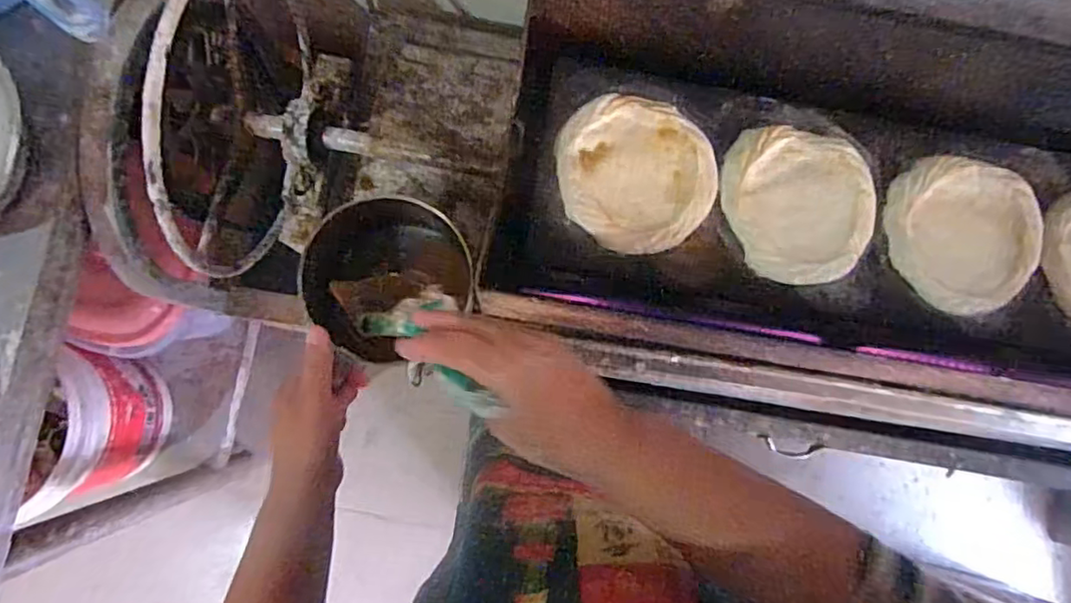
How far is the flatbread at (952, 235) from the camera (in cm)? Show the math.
Edges: (882, 226), (1044, 226)
True size ≈ 14.6 cm
Size in the image = 1044 - 882 = 162 px
Focal length ≈ 610 px
Depth = focal length * true size / size in the image = 610 * 14.6 / 162 = 55.0 cm
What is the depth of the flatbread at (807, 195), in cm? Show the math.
Edges: (791, 126), (791, 285)
True size ≈ 14.3 cm
Size in the image = 285 - 126 = 159 px
Depth = focal length * true size / size in the image = 610 * 14.3 / 159 = 54.9 cm
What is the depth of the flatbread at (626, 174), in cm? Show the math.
Edges: (556, 175), (718, 175)
True size ≈ 14.3 cm
Size in the image = 718 - 556 = 162 px
Depth = focal length * true size / size in the image = 610 * 14.3 / 162 = 53.8 cm
